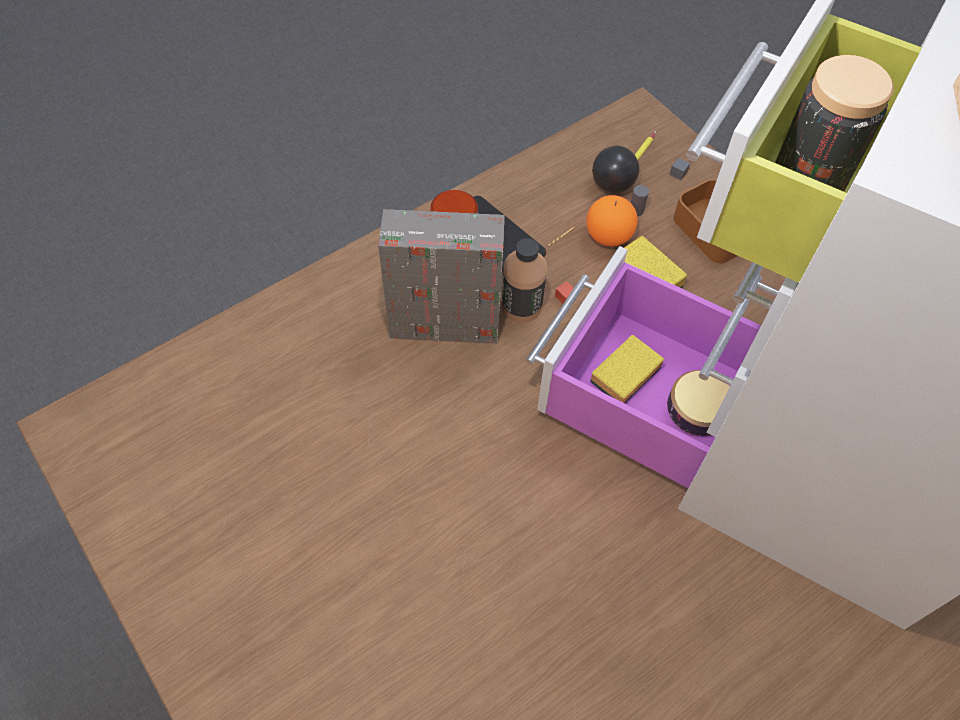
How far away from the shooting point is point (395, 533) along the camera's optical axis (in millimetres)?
1128

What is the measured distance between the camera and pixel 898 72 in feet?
2.60

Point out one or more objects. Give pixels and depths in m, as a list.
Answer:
- cube [679,169]: 1.426 m
- bottle [524,282]: 1.214 m

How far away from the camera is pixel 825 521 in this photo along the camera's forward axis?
988 mm

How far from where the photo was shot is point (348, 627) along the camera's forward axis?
42.00 inches

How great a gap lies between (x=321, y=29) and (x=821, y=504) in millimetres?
2526

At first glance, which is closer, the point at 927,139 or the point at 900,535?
the point at 927,139

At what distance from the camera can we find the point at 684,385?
118.4 cm

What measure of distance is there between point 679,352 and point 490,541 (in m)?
0.38

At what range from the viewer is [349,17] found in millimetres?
3010

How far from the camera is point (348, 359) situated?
125.9 cm

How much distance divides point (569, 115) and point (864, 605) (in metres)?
2.01

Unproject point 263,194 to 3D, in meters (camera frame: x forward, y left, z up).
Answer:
(2.602, 0.624, 0.477)

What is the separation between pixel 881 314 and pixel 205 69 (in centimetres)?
261.6

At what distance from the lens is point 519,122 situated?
277.0cm

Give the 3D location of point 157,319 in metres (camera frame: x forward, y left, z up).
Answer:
(2.373, 0.848, 0.106)

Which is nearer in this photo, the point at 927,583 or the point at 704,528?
the point at 927,583
